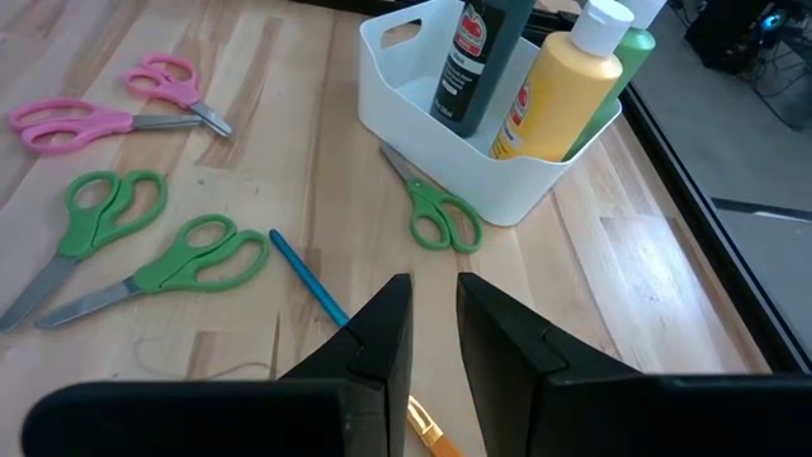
Query: Would you agree or disagree with calling it a mistake to say the brush at column 308, row 276 is left of the gripper from the camera's view?
[1] agree
[2] disagree
Result: 2
Query: Suppose the brush at column 308, row 276 was the goal and the gripper had been traveling to the left as the camera sees it. Has it overshot or stopped short?
[1] stopped short
[2] overshot
Result: 1
